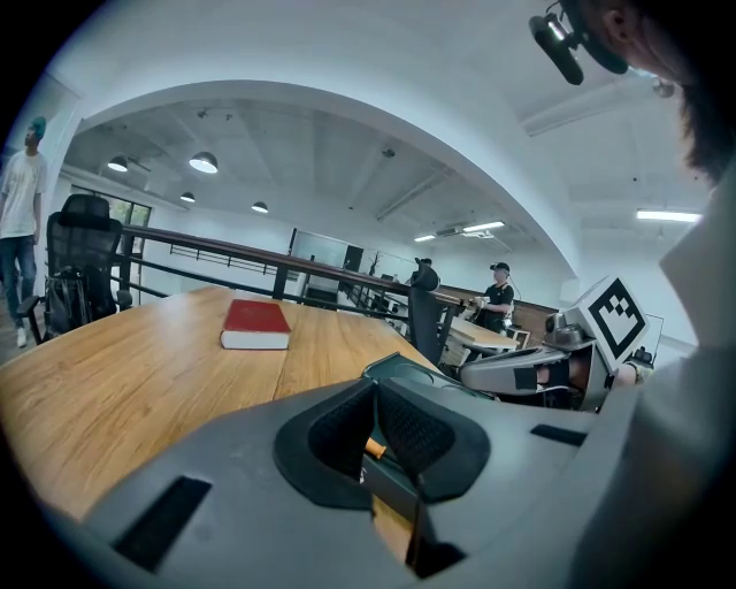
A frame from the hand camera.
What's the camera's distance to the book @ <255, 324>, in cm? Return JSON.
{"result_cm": 39.8}
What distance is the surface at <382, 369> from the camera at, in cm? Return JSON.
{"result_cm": 32.7}
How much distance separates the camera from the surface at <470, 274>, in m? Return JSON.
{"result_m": 4.937}
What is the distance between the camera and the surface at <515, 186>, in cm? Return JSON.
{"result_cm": 128.5}
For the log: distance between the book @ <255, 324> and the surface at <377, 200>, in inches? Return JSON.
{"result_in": 207.2}
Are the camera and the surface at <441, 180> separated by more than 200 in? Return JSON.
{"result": false}
